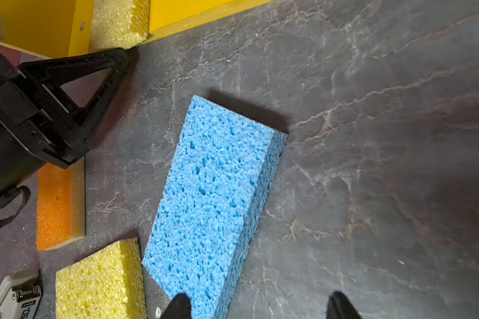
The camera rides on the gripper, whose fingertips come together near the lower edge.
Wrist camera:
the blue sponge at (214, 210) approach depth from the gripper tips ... 9 centimetres
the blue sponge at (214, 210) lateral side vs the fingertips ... left
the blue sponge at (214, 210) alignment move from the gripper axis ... 2 centimetres left, 3 centimetres down
